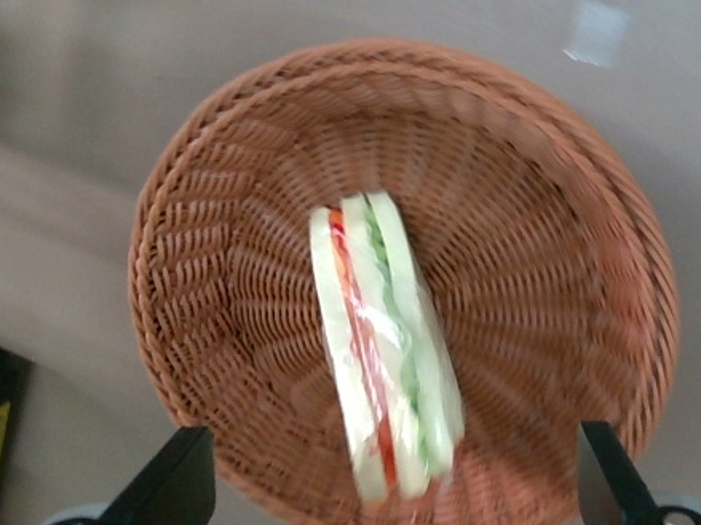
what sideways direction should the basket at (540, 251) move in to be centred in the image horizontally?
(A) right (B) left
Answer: (B) left
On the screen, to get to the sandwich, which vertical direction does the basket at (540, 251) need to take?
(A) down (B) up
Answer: (A) down
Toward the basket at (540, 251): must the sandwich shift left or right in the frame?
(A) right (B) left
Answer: (A) right
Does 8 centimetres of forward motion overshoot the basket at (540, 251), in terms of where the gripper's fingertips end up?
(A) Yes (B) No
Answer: (B) No
